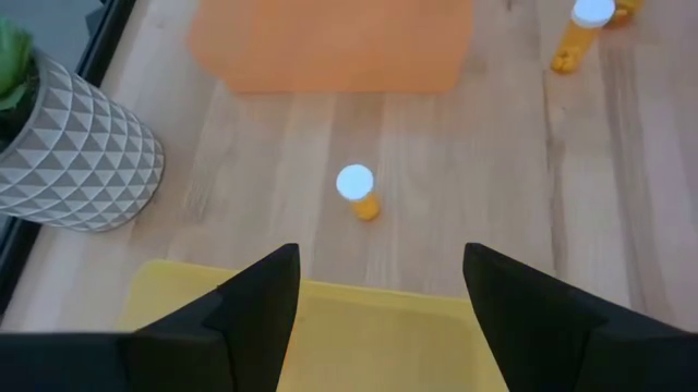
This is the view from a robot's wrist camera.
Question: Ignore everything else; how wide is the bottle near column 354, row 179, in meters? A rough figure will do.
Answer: Around 0.02 meters, I'd say.

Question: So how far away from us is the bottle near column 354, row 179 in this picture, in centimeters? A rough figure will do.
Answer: About 25 centimeters.

